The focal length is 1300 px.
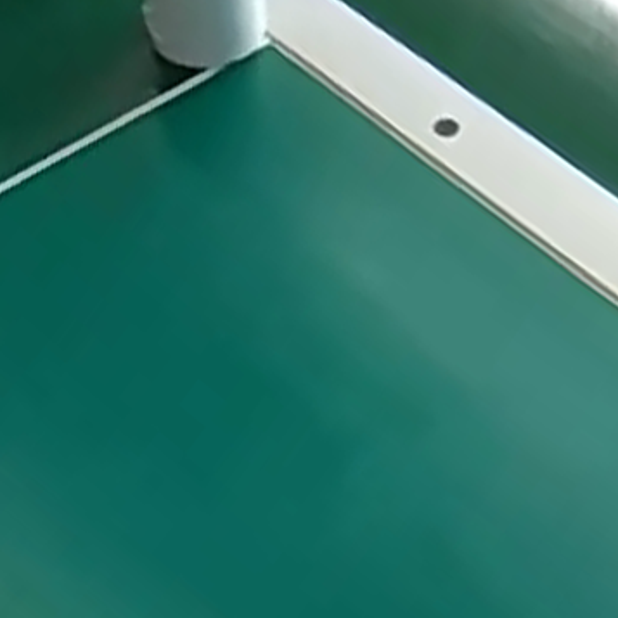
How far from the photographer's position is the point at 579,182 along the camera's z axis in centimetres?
55.0

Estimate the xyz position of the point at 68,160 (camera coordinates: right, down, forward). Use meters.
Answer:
(-0.099, -0.060, 0.554)

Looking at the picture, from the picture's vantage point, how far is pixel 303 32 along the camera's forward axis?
58.6 cm

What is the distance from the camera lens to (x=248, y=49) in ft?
1.949

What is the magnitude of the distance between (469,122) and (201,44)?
12.5 centimetres

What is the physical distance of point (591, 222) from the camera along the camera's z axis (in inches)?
21.52

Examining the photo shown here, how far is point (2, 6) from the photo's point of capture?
639mm

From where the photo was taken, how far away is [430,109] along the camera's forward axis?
21.94 inches

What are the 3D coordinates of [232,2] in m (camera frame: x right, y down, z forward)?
(-0.032, -0.130, 0.579)

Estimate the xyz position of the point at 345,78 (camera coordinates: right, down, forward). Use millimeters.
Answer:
(16, -98, 575)

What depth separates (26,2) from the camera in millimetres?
638

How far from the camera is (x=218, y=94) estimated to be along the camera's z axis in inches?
22.97

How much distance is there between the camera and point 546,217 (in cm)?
54.9

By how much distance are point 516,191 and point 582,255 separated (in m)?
0.039
